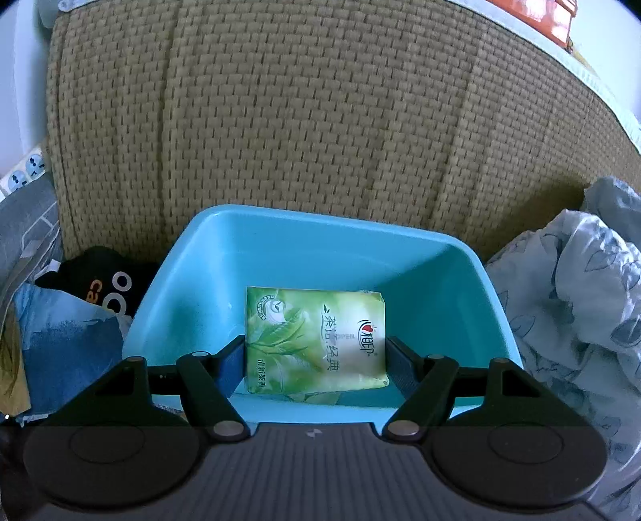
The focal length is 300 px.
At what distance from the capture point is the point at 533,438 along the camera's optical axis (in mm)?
46

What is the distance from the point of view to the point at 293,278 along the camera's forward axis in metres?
0.300

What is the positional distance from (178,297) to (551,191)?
513 millimetres

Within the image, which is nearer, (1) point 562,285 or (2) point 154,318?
(2) point 154,318

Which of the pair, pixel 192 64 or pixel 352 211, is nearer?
pixel 192 64

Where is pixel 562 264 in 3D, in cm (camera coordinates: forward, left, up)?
(24.1, -26.4, 0.4)

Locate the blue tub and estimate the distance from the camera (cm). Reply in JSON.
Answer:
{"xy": [192, 281], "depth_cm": 22.4}

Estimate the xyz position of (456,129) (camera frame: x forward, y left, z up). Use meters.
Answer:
(0.303, -0.167, 0.166)

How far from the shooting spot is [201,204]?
339 millimetres

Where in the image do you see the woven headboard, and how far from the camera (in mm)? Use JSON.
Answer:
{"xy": [305, 120], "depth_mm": 296}

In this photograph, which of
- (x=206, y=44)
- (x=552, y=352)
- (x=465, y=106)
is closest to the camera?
(x=206, y=44)

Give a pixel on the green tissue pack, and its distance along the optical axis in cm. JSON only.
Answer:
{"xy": [317, 341], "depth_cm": 12.8}

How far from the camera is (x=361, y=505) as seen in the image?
0.129 ft

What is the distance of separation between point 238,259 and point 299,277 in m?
0.062

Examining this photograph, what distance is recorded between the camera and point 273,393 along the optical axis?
0.121m

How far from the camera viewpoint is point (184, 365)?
0.091 meters

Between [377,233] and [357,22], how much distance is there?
22.7 cm

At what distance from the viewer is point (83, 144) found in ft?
0.900

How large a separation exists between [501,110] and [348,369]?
0.364 meters

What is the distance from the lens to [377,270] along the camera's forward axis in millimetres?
289
